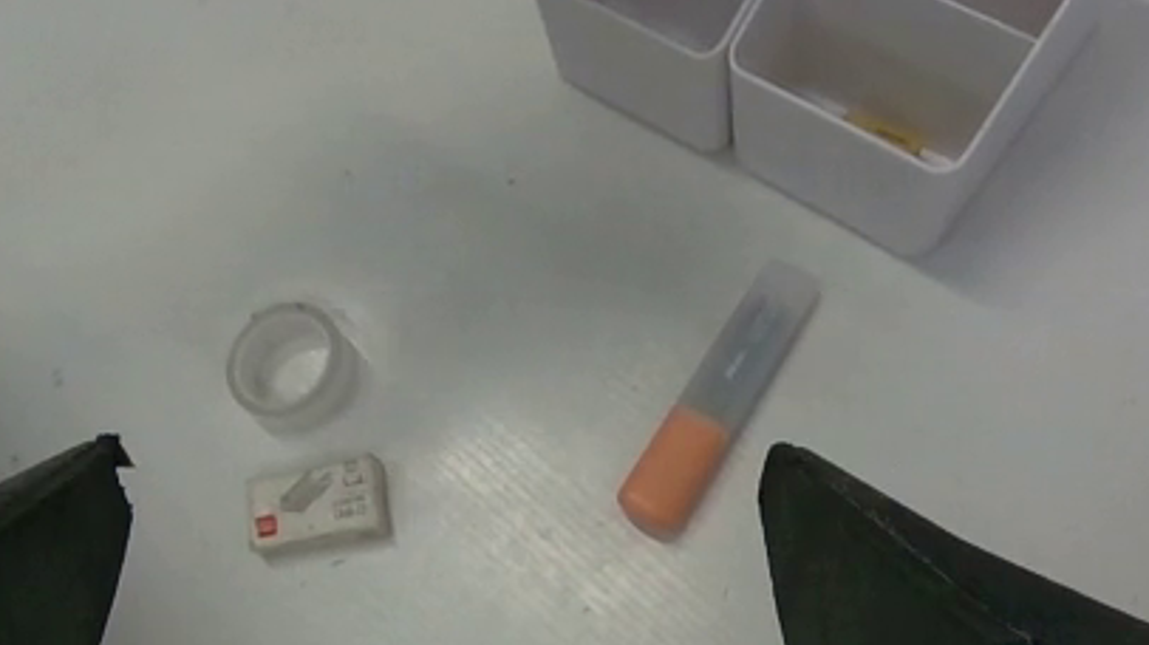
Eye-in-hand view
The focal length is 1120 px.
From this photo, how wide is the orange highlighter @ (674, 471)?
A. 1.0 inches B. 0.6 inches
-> A
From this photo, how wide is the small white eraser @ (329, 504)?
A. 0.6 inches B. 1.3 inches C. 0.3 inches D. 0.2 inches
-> B
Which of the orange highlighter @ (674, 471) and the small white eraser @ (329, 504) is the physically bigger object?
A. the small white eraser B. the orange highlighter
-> B
